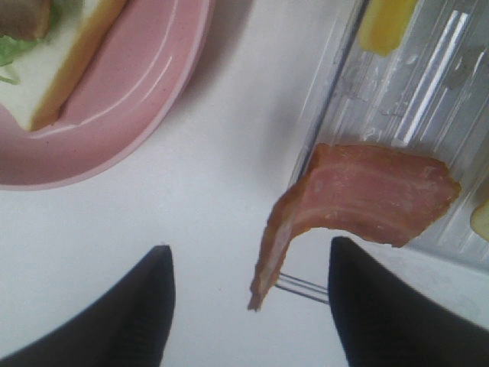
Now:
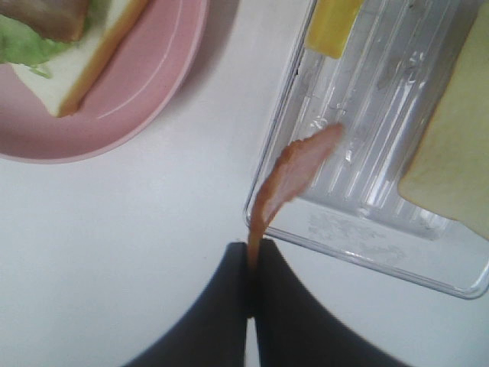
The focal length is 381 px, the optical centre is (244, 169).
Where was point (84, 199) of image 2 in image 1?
[77, 220]
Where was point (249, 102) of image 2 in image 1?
[273, 107]
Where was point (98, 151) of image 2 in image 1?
[83, 175]
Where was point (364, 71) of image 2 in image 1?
[430, 65]
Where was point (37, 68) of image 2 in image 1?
[0, 72]
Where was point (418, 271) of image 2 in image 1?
[485, 312]
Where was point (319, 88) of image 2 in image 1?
[367, 88]
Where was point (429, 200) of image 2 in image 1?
out of view
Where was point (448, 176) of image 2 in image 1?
out of view
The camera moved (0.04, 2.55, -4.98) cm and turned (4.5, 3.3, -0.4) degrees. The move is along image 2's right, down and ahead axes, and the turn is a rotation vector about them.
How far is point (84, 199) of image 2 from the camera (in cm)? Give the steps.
Same point in image 1: (77, 220)
Lens distortion: small
Without the rotation = (77, 220) rotated by (-4.5, -3.3, 0.4) degrees = (47, 251)
Disparity in y = 251 - 199 = 52 px
Pixels from centre = 251 - 169 = 82 px
Depth = (focal length × move down - pixels from centre × move ahead) / disparity = (381 × 2.55 - 82 × (-4.98)) / 52 = (971.55 - (-408.36)) / 52 = 1379.91 / 52 = 26.5 cm
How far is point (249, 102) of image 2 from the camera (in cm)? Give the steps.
Same point in image 1: (273, 107)
Lens distortion: small
Without the rotation = (273, 107) rotated by (-4.5, -3.3, 0.4) degrees = (251, 138)
Disparity in y = 138 - 102 = 36 px
Pixels from centre = 138 - 169 = -31 px
Depth = (focal length × move down - pixels from centre × move ahead) / disparity = (381 × 2.55 - (-31) × (-4.98)) / 36 = (971.55 - 154.38) / 36 = 817.17 / 36 = 22.7 cm
